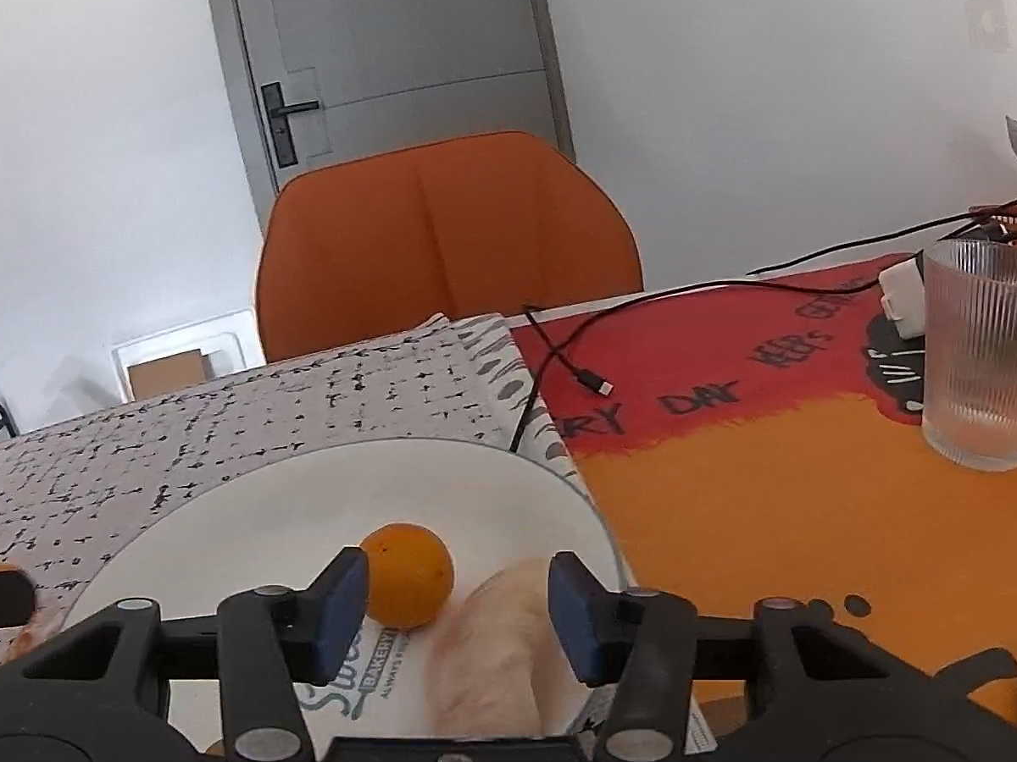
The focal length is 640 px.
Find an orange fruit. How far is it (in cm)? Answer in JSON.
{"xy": [407, 573], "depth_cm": 21.0}
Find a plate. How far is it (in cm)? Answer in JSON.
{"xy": [267, 514], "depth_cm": 27.4}
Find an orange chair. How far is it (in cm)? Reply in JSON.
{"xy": [446, 234], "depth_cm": 79.7}
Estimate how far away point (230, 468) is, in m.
0.374
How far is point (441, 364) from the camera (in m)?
0.449
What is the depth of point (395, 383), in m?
0.439
